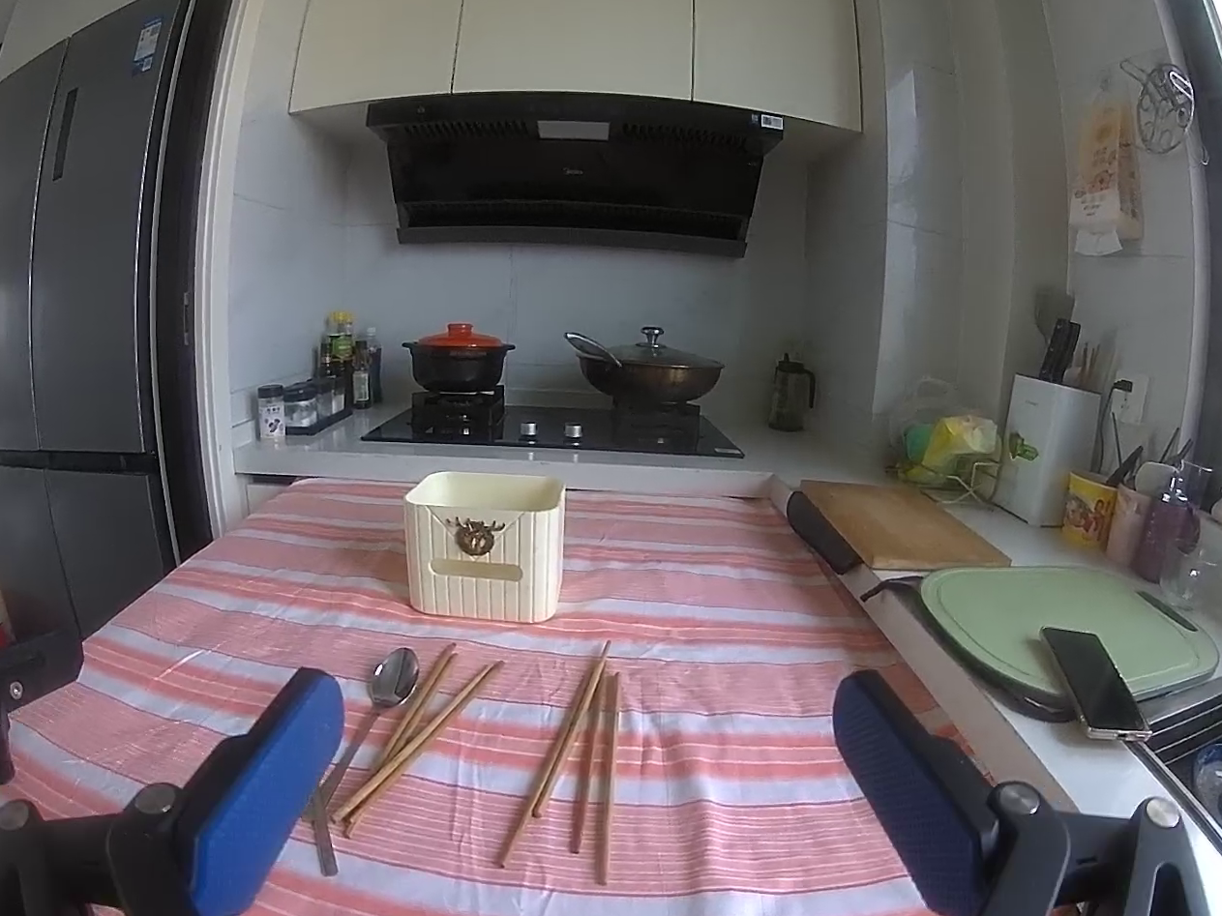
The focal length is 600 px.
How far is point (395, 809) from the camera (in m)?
0.354
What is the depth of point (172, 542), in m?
1.022
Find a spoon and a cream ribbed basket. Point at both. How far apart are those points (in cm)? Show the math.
Spoon: pixel (394, 679), depth ≈ 48.2 cm
Cream ribbed basket: pixel (486, 540), depth ≈ 59.2 cm
Offset across the image ≈ 13.3 cm
Depth offset = 59.2 - 48.2 = 11.0 cm
Distance = √(offset across the image² + depth offset²) = √(13.3² + 11.0²) = 17.3 cm
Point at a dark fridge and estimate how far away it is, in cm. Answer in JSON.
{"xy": [104, 521], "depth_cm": 101.3}
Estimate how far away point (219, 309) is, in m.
0.915
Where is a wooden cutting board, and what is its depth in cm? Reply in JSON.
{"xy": [894, 526], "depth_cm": 73.1}
